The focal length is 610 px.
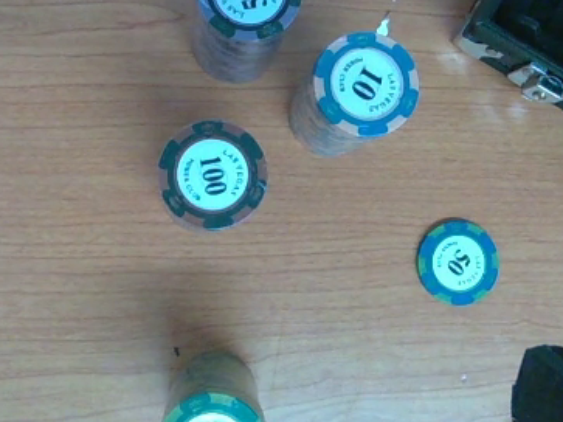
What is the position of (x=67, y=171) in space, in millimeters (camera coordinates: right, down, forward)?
(-99, -18, 274)

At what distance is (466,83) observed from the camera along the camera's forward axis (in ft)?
0.995

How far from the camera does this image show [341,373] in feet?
0.957

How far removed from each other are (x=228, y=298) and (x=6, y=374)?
4.15 inches

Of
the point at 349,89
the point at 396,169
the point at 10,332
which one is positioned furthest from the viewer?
the point at 396,169

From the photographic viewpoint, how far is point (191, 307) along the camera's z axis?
0.282 m

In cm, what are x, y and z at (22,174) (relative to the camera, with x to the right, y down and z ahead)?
(-12.0, -1.7, 27.1)

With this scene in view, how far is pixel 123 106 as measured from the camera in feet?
0.912

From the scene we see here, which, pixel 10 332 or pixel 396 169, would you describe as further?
pixel 396 169

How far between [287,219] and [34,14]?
15.4 centimetres

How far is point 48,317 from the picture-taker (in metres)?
0.272

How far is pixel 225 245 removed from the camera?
0.285m

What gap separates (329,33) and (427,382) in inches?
6.80

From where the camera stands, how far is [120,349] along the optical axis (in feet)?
0.908

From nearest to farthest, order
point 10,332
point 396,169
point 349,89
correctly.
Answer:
point 349,89
point 10,332
point 396,169

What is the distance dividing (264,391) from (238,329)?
3.1 cm

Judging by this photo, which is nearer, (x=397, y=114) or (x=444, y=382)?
(x=397, y=114)

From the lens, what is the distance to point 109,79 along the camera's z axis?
27.7 cm

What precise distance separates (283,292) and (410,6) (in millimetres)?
153

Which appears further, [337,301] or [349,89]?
[337,301]

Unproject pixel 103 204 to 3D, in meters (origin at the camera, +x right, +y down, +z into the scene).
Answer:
(-0.083, -0.003, 0.276)

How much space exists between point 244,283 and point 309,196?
0.167 ft

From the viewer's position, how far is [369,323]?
29.4 centimetres
